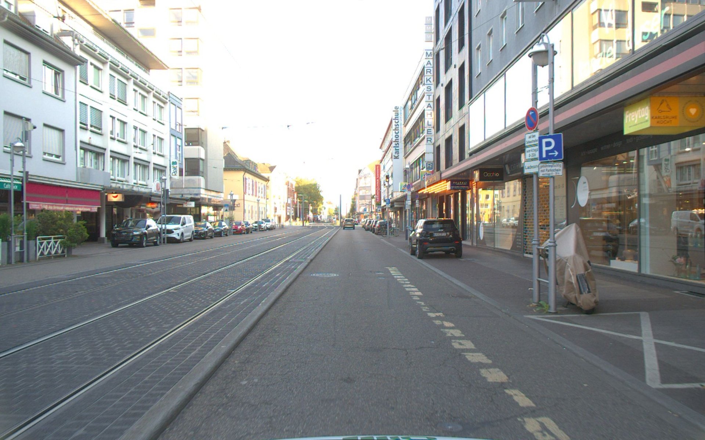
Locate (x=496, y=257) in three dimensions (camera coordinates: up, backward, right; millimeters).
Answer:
(-1505, -22983, 5384)

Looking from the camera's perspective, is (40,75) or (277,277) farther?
(40,75)

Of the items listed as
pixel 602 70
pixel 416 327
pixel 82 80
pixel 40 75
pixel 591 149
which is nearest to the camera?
pixel 416 327

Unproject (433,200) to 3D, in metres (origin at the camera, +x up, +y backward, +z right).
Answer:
(1.22, -48.81, 6.19)

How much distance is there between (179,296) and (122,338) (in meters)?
4.12

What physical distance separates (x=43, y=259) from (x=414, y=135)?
136ft

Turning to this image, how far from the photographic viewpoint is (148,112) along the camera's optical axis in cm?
4922

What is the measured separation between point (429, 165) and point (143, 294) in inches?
1438

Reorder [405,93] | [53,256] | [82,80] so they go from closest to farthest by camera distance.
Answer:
[53,256] → [82,80] → [405,93]

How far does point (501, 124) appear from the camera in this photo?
86.3ft

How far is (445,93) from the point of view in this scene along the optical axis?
40.2 metres

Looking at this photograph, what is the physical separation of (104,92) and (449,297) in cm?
3538

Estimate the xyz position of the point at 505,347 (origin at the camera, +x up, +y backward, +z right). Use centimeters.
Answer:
(-154, -731, 182)

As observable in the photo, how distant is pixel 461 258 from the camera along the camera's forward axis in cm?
2289

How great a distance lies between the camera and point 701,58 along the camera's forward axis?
8531mm

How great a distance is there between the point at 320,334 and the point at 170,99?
5092cm

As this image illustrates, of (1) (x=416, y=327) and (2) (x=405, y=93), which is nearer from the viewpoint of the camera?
(1) (x=416, y=327)

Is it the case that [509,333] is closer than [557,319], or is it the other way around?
[509,333]

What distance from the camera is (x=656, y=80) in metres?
9.76

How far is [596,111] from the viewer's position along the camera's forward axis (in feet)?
39.7

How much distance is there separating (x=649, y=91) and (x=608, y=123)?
3683 mm

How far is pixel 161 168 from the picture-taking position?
5217cm

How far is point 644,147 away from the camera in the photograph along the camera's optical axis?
44.6 feet
